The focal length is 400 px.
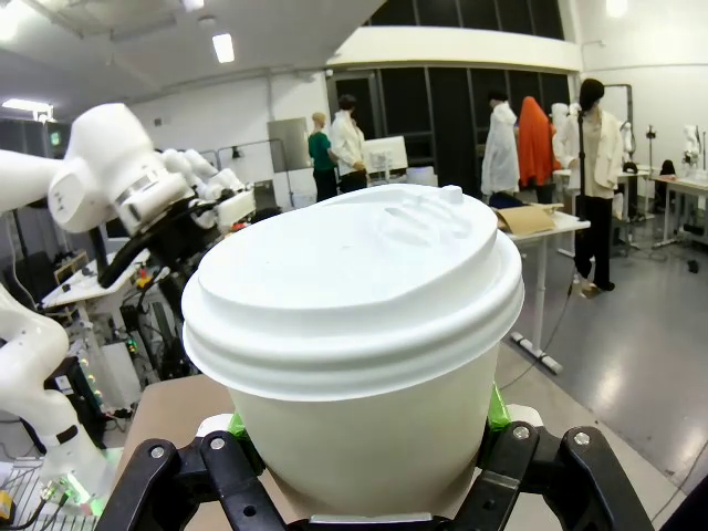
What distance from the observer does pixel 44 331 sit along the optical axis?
0.638 metres

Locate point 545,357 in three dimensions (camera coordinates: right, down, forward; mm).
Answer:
(1127, 482, 2156)

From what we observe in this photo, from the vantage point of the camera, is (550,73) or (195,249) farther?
(550,73)

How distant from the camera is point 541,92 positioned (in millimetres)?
6297

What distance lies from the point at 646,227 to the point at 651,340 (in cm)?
293.6

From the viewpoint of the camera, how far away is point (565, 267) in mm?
3463

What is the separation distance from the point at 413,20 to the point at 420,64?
0.774 meters

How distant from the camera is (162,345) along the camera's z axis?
221.7cm

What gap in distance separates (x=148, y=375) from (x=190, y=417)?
1.728 m

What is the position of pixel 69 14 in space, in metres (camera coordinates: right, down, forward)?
(-1.887, -1.727, 1.748)

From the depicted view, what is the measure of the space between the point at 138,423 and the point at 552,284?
3254mm

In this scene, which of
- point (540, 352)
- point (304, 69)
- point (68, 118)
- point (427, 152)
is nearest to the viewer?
point (540, 352)

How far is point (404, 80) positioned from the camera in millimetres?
6036

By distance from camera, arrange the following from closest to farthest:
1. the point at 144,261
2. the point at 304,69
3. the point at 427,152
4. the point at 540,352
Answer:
the point at 540,352 < the point at 144,261 < the point at 304,69 < the point at 427,152

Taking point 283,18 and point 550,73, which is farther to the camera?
point 550,73

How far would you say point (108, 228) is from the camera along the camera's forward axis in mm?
2773

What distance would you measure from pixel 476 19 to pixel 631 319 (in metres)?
5.579

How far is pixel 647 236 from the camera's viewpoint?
12.761ft

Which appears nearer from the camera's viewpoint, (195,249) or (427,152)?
(195,249)

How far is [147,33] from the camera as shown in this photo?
2.448 metres

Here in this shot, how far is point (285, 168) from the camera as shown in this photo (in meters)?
5.874

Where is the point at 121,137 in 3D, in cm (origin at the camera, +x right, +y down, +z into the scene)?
(-28.7, -17.0, 41.8)

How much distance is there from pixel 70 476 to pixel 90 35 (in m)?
3.171
